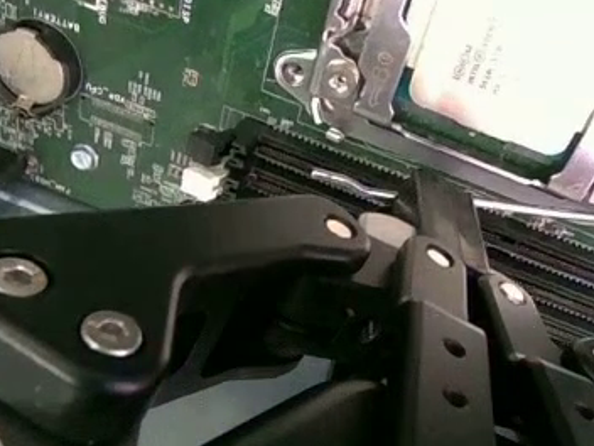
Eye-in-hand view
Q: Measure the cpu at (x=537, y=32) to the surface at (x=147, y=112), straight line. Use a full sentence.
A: Taking depth into account, the cpu at (x=537, y=32) and the surface at (x=147, y=112) are 0.102 meters apart.
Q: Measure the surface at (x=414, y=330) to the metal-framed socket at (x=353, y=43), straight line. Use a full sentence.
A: Taking depth into account, the surface at (x=414, y=330) and the metal-framed socket at (x=353, y=43) are 0.085 meters apart.
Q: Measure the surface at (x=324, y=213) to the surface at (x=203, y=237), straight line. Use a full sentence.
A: Taking depth into account, the surface at (x=324, y=213) and the surface at (x=203, y=237) are 0.026 meters apart.
